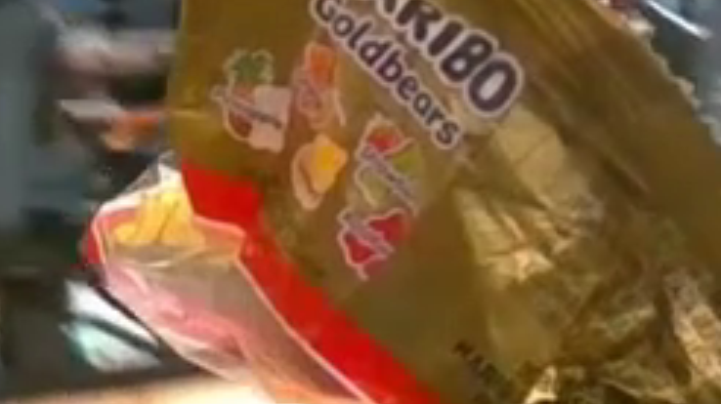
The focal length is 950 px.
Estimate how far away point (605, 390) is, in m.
0.090
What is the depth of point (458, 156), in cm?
9.0
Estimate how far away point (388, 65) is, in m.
0.091
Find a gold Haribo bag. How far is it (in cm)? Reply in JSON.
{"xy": [455, 159], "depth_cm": 9.0}
